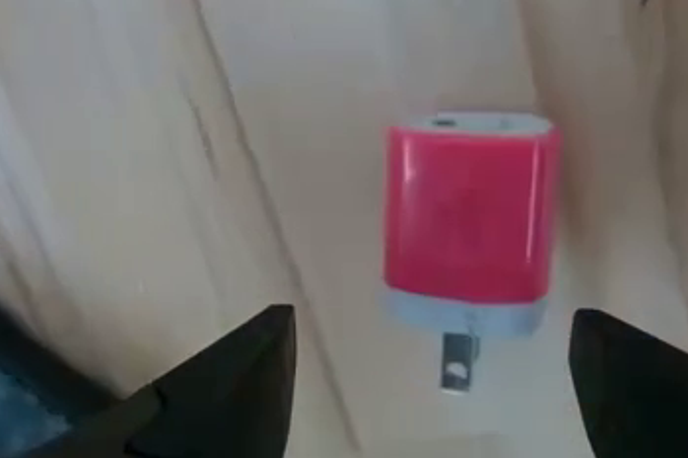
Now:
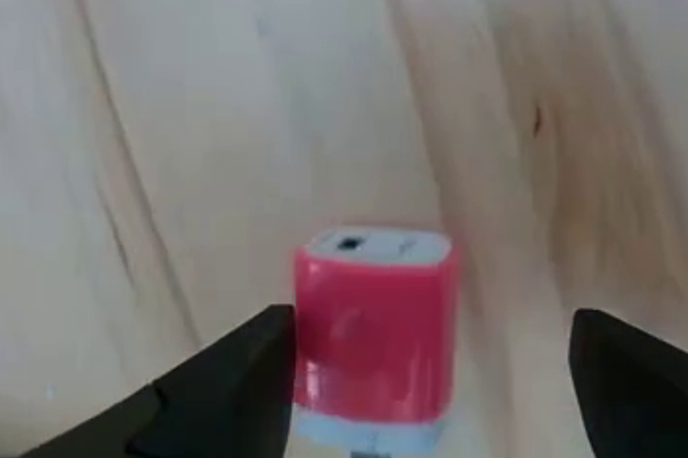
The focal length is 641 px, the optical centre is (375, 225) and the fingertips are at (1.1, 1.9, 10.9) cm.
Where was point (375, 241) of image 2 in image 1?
[471, 121]
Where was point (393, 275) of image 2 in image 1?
[493, 144]
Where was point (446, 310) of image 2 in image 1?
[546, 186]
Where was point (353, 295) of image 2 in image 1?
[450, 169]
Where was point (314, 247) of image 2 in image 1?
[408, 124]
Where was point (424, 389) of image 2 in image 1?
[522, 270]
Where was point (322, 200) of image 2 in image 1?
[410, 85]
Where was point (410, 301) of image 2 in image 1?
[508, 174]
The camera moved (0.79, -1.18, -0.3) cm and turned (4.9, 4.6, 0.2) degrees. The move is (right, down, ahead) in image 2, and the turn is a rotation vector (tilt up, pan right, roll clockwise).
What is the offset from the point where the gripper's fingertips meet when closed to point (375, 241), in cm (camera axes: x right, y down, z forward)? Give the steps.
Same point in image 1: (471, 121)
Lens distortion: small
Corrected for the turn = (471, 121) rotated by (-4.9, -4.6, -0.2) degrees = (418, 177)
Disparity in y = 177 - 241 = -64 px
Pixels from centre = 177 - 225 = -48 px
Depth = (focal length * move down - pixels from centre * move ahead) / disparity = (641 * (-1.18) - (-48) * (-0.3)) / (-64) = (-756.38 - 14.4) / (-64) = -770.78 / (-64) = 12.0 cm
Right of the camera = (x - centre x) * depth / focal length = (375 - 375) * 12.0 / 641 = 0.0 cm
Down from the camera = (y - centre y) * depth / focal length = (241 - 225) * 12.0 / 641 = 0.3 cm
Offset = (right, down, depth) - fingertips = (0.0, 0.3, 12.0) - (1.1, 1.9, 10.9) = (-1.1, -1.6, 1.1) cm
Would closing now pinch that exact spot? no
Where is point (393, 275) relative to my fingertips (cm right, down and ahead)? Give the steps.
Same point in image 1: (493, 144)
Lens distortion: small
Corrected for the turn = (493, 144) rotated by (-4.9, -4.6, -0.2) degrees = (440, 200)
Disparity in y = 200 - 275 = -75 px
Pixels from centre = 200 - 225 = -25 px
Depth = (focal length * move down - pixels from centre * move ahead) / disparity = (641 * (-1.18) - (-25) * (-0.3)) / (-75) = (-756.38 - 7.5) / (-75) = -763.88 / (-75) = 10.2 cm
Right of the camera = (x - centre x) * depth / focal length = (393 - 375) * 10.2 / 641 = 0.3 cm
Down from the camera = (y - centre y) * depth / focal length = (275 - 225) * 10.2 / 641 = 0.8 cm
Offset = (right, down, depth) - fingertips = (0.3, 0.8, 10.2) - (1.1, 1.9, 10.9) = (-0.8, -1.1, -0.7) cm
Would closing now pinch that exact spot? maybe
